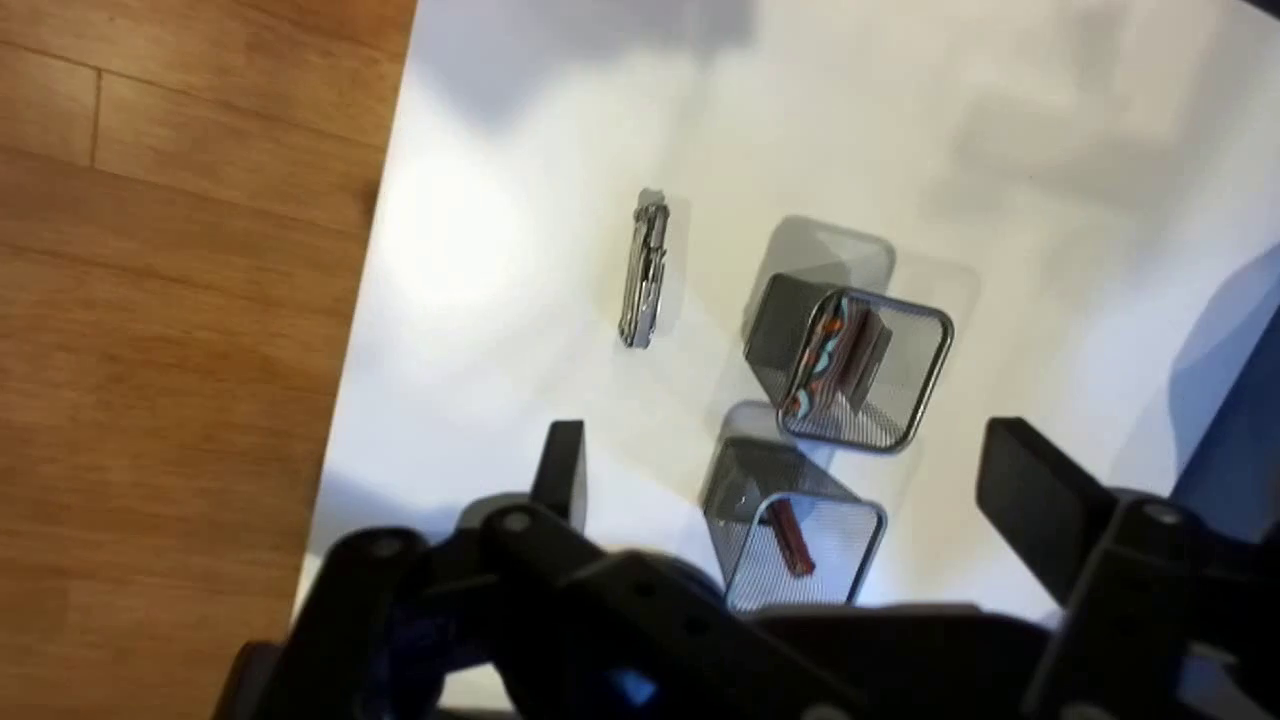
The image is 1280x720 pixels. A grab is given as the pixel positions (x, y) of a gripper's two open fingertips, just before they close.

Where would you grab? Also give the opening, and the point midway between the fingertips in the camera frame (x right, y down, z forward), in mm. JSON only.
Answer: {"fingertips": [[614, 267], [669, 272]], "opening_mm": 39, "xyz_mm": [-1, -64, 498]}

